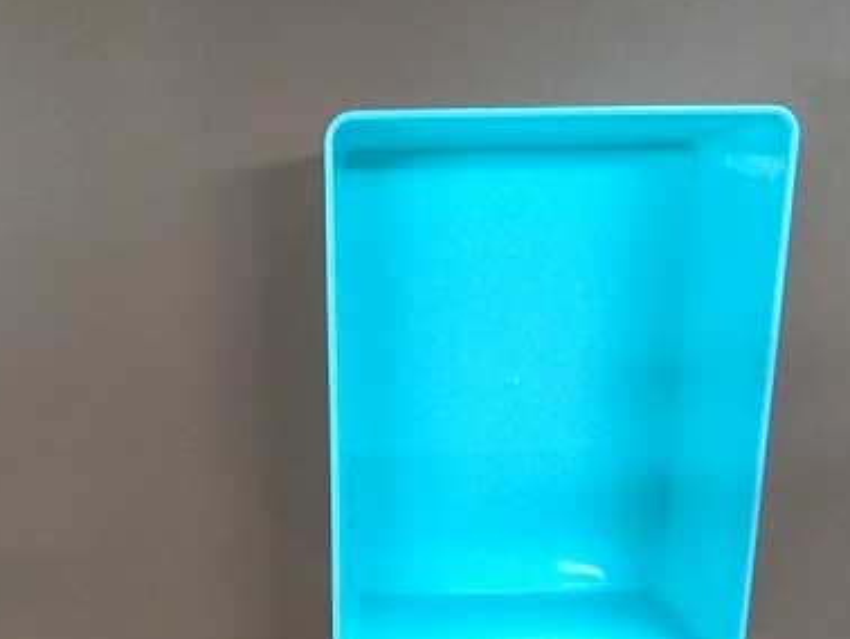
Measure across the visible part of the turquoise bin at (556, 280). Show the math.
Physical span ≈ 25.7 cm
Edge pixels: (331, 398), (769, 390)
Span in pixels = √((769 - 331)² + (398 - 390)²) = 438 px
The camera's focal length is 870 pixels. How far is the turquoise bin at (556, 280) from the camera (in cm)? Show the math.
Depth = focal length · physical span / span in pixels = 870 · 25.7 / 438 = 51.0 cm
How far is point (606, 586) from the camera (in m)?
0.596
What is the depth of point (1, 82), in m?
0.528
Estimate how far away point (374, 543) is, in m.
0.593
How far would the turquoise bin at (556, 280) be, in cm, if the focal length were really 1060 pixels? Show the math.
Depth = focal length · physical span / span in pixels = 1060 · 25.7 / 438 = 62.2 cm
